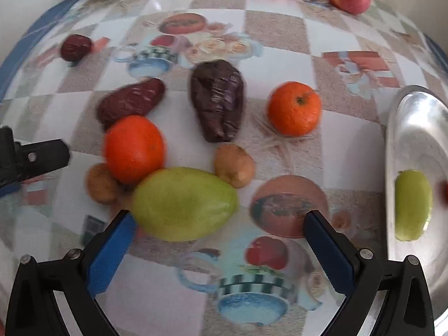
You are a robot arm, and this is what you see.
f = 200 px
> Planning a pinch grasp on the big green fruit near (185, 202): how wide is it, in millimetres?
I'd say 50 mm.
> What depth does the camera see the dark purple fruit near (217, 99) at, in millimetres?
The depth is 114 mm.
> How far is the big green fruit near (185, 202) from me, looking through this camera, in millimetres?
Maybe 85 mm.
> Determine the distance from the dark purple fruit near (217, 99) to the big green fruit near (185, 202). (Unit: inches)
~2.5 in
